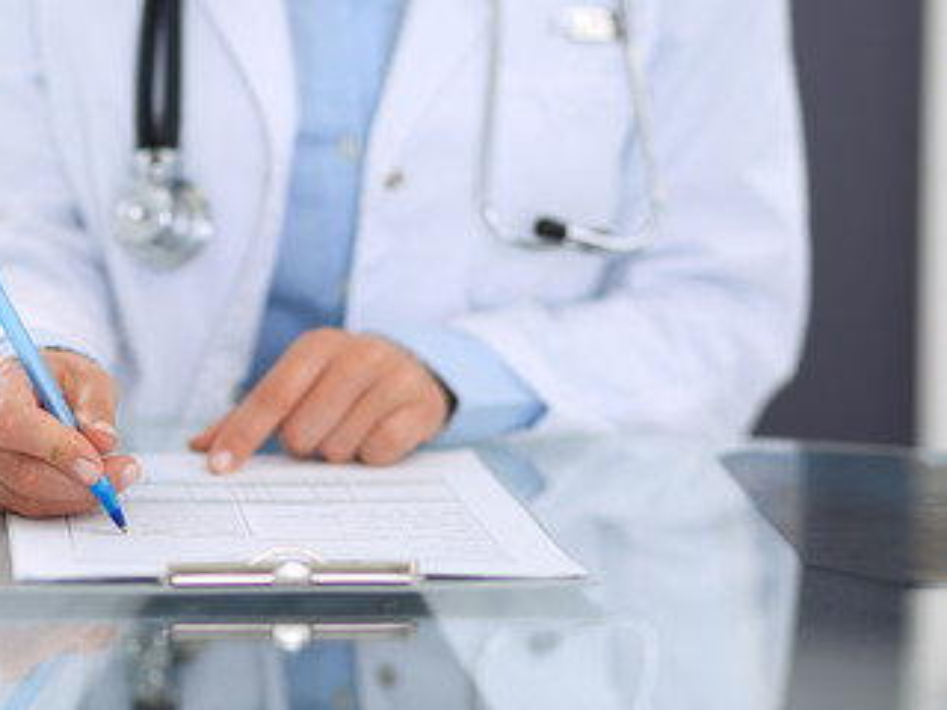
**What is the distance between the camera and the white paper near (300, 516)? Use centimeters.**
101.1

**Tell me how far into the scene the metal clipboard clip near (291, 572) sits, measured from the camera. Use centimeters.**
92.2

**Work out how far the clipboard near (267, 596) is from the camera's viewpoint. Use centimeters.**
92.7

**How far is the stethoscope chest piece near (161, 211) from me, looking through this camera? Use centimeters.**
129.3

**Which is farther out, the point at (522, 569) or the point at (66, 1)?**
point at (66, 1)

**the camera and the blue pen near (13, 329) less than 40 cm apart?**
no

